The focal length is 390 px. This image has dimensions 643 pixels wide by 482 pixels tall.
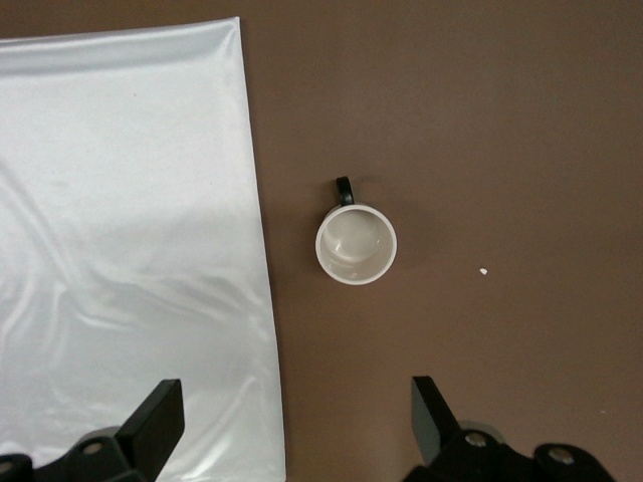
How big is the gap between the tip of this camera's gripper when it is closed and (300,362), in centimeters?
43.6

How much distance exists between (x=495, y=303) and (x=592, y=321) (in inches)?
5.73

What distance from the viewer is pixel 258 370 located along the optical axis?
0.58m

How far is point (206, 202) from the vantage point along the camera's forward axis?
1.755 feet

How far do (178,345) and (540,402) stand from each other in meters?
0.56

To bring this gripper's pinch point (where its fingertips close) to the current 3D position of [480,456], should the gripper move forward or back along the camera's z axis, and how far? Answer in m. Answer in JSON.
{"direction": "back", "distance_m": 0.066}

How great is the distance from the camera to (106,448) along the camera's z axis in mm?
104

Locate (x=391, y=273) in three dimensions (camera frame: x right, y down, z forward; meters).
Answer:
(0.096, 0.044, 0.554)

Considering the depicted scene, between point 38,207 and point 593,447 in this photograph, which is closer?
point 38,207

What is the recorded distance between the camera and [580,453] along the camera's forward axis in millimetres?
96

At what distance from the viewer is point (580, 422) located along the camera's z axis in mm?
595

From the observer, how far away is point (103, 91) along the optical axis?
19.98 inches

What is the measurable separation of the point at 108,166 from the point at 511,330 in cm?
61.8

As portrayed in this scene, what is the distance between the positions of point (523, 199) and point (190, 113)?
46.3 cm

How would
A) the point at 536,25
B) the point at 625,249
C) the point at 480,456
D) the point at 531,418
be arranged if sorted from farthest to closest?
the point at 531,418 > the point at 625,249 > the point at 536,25 > the point at 480,456

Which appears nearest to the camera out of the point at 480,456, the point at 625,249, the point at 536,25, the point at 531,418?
the point at 480,456

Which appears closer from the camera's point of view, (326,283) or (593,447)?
(326,283)

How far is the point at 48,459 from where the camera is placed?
2.050 ft

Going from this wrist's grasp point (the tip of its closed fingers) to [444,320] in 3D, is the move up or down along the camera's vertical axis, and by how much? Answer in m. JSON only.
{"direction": "down", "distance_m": 0.054}

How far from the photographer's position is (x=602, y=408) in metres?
0.59

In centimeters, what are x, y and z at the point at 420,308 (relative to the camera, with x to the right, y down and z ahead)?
(14.0, 9.6, 56.3)

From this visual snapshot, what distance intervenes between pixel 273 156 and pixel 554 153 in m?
0.37

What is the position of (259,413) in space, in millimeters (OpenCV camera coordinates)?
(-99, 264, 598)

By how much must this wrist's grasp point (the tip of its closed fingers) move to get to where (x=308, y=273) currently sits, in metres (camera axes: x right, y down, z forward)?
(-0.011, -0.016, 0.392)

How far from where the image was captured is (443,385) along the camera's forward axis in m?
0.59

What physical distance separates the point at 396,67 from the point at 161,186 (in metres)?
0.35
